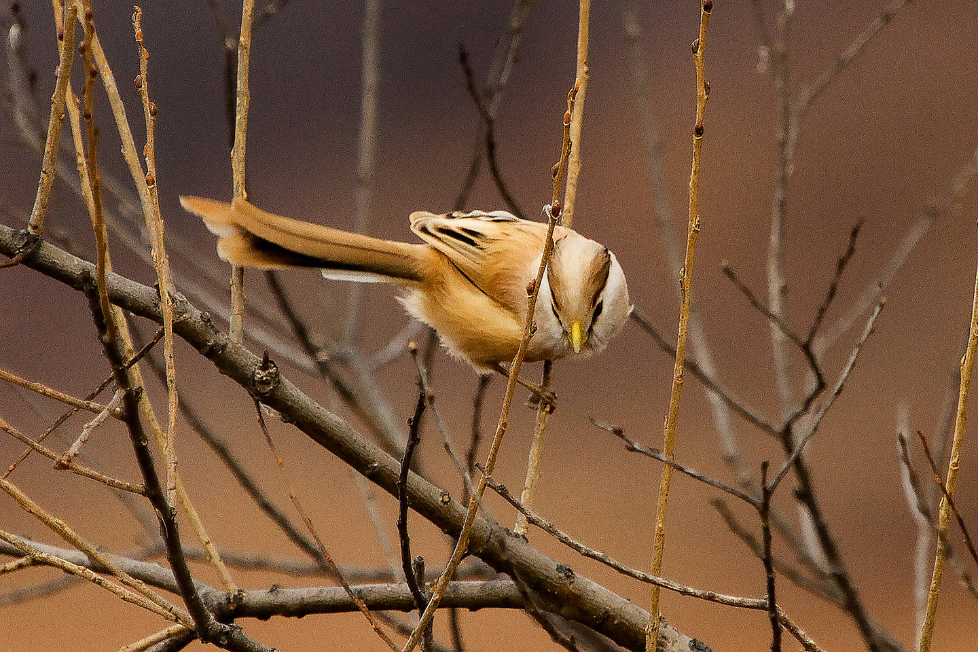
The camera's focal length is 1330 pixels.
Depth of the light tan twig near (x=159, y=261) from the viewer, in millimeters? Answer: 439mm
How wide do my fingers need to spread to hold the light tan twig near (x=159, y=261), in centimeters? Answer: 0.4cm
